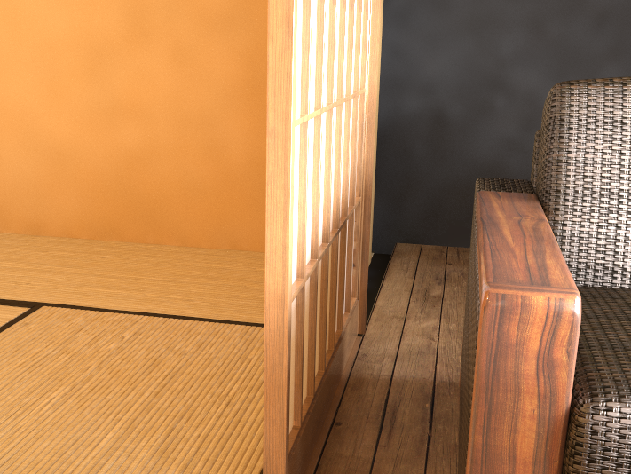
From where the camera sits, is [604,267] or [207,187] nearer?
[604,267]

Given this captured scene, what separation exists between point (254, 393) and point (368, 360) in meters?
0.37

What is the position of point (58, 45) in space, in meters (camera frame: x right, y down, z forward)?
(-1.03, -0.77, 3.13)

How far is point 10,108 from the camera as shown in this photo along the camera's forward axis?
127 inches

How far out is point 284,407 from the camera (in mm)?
1318

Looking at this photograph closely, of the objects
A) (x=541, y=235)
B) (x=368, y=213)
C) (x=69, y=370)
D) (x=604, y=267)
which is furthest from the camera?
(x=368, y=213)

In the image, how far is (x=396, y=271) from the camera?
2966 mm

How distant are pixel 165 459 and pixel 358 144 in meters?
1.00

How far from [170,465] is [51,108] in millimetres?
2070

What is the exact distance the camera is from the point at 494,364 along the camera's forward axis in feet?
3.40

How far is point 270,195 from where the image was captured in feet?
4.05

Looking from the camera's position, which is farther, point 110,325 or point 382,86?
point 382,86

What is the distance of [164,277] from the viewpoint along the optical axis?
281 centimetres

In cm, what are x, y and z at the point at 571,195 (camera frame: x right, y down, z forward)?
(50, -8, 156)

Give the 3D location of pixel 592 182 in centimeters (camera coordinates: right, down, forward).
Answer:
(53, -10, 156)

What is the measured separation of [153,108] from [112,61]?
25 cm

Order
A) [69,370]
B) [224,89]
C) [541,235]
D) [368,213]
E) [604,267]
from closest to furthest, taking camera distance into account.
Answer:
[541,235]
[604,267]
[69,370]
[368,213]
[224,89]

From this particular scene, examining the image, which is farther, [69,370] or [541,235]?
[69,370]

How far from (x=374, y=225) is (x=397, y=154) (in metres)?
0.31

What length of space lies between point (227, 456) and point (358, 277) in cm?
79

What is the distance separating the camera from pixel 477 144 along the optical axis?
323 centimetres

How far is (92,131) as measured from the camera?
319cm

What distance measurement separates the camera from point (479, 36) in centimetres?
313
